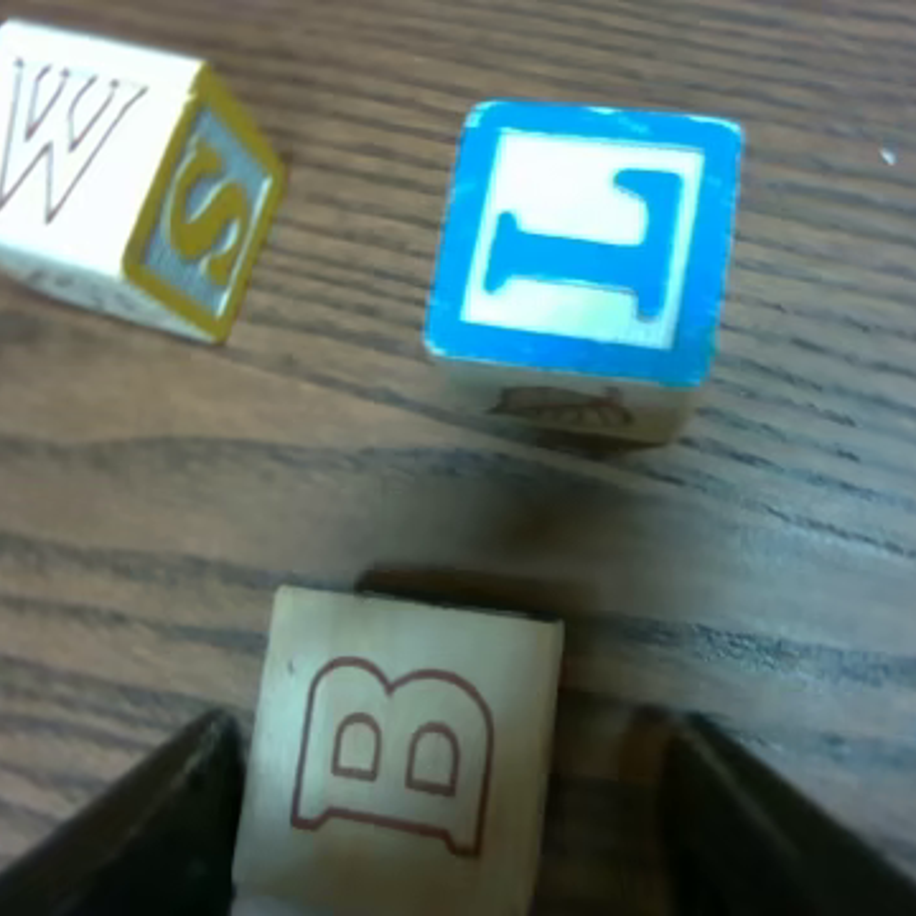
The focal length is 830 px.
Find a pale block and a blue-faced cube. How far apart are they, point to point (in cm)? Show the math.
Pale block: pixel (408, 700), depth ≈ 8.1 cm
Blue-faced cube: pixel (594, 189), depth ≈ 8.7 cm
Difference in the image plane ≈ 5.6 cm
Depth difference = 8.7 - 8.1 = 0.6 cm
Total distance = sqrt(difference in the image plane^2 + depth difference^2) = sqrt(5.6^2 + 0.6^2) = 5.6 cm
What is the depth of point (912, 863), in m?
0.097
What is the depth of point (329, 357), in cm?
12.2
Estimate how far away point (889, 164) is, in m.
0.113
